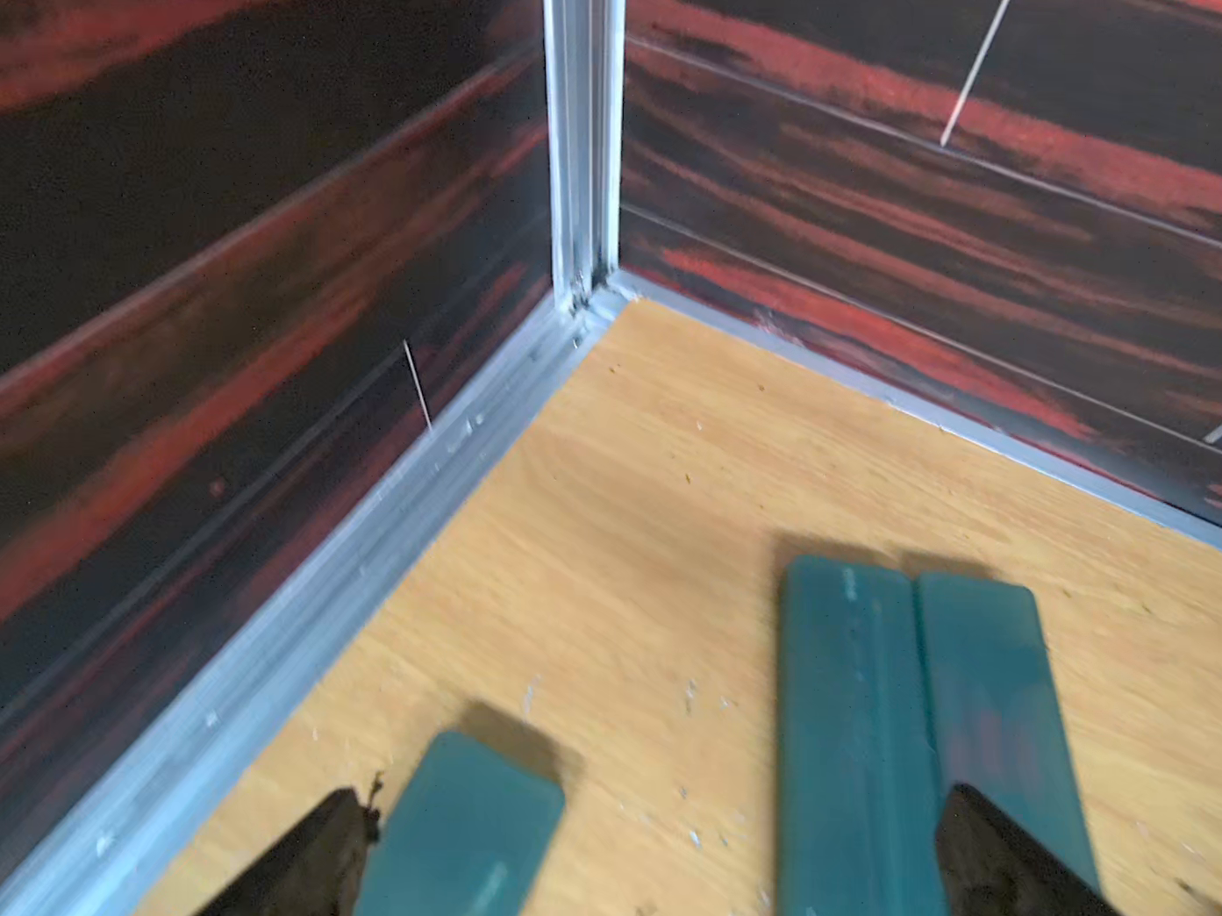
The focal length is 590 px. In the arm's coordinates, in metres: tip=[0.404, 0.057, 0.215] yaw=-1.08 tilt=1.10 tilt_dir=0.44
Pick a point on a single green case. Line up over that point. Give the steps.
Single green case: at (447, 870)
Going straight down, the gripper lands at: (585, 896)
Offset right in the image: about -0.059 m
Offset up in the image: about 0.008 m
Image right, in the arm's axes = (cos(yaw), sin(yaw)) = (cos(-1.08), sin(-1.08)) = (0.471, -0.882)
Image up, in the arm's axes = (-sin(yaw), cos(yaw)) = (0.882, 0.471)
Move = offset right * image right + offset up * image up = -0.059 * (0.471, -0.882) + 0.008 * (0.882, 0.471) = (-0.021, 0.056) m
New position = tip + move = (0.404, 0.057) + (-0.021, 0.056) = (0.383, 0.113) m
Distance to move = sqrt((-0.021)^2 + 0.056^2) = 0.060 m
Lined up already (within 0.02 m)? 0.060 >= 0.02, so no
